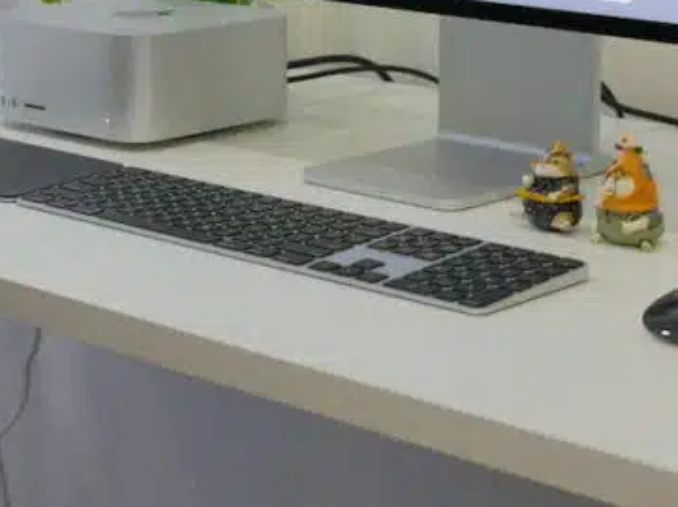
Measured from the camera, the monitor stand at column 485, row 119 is two hundred twelve centimetres away.
